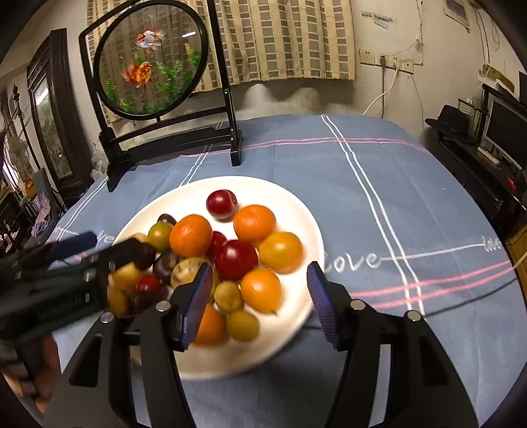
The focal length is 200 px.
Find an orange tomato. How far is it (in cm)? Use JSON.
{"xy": [255, 222], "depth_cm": 19.9}
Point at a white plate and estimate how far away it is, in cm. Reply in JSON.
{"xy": [235, 357], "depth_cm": 12.5}
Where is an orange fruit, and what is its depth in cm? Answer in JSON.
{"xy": [191, 235], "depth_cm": 17.4}
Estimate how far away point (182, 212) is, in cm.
27.6
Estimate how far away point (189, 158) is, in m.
0.444
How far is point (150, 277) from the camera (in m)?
0.176
